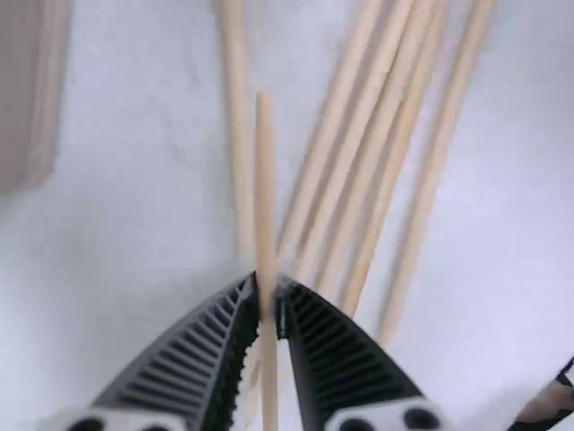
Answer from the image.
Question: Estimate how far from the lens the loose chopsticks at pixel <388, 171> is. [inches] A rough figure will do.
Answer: About 6 in

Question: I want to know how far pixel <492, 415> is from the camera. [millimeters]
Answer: About 189 mm

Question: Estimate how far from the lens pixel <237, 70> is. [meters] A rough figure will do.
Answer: About 0.12 m

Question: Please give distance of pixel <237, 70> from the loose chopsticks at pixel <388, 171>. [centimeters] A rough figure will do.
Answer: About 6 cm

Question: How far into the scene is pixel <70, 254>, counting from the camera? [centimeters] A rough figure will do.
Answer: About 15 cm

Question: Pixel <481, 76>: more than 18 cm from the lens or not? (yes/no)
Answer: No

